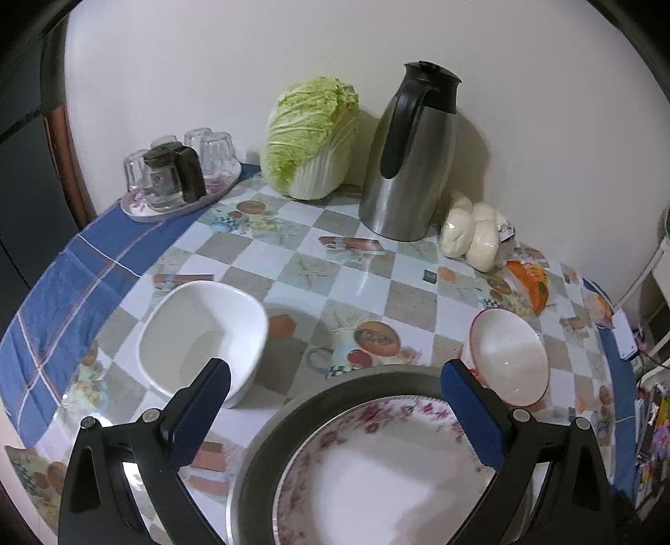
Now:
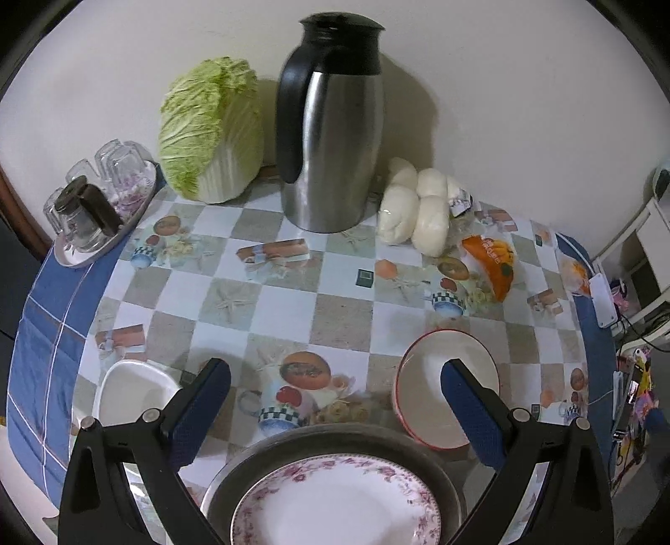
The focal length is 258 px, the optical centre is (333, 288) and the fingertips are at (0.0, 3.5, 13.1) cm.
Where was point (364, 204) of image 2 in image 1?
[428, 225]
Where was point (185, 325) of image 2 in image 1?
[262, 282]
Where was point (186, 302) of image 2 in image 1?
[265, 265]
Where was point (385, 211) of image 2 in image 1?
[450, 225]
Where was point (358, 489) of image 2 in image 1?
[429, 449]
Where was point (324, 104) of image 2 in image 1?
[417, 129]
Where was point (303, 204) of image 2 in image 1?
[381, 211]
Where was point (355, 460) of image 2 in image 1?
[434, 408]
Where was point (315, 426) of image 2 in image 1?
[393, 367]
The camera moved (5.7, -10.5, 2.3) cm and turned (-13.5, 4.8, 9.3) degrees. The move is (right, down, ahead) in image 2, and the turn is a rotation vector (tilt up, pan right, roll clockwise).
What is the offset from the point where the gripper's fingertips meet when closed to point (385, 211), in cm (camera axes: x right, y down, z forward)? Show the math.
Match in image 1: (450, 225)
Lens distortion: too large to triangulate
Depth ≈ 30.1 cm
Right of the camera ≈ 6.4 cm
Down from the camera ≈ -9.4 cm
Offset = (right, down, depth) - fingertips = (6.4, -9.4, 30.1) - (0.0, 3.5, 13.1) = (6.4, -12.9, 17.0) cm
If I closed now, would that point be between the fingertips? no
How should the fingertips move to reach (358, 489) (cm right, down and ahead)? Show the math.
Match in image 1: (429, 449)
Lens distortion: too large to triangulate
Depth ≈ 18.1 cm
Right of the camera ≈ 2.3 cm
Down from the camera ≈ 18.3 cm
Offset = (right, down, depth) - fingertips = (2.3, 18.3, 18.1) - (0.0, 3.5, 13.1) = (2.3, 14.8, 5.0) cm
If I closed now, would that point be between the fingertips? no
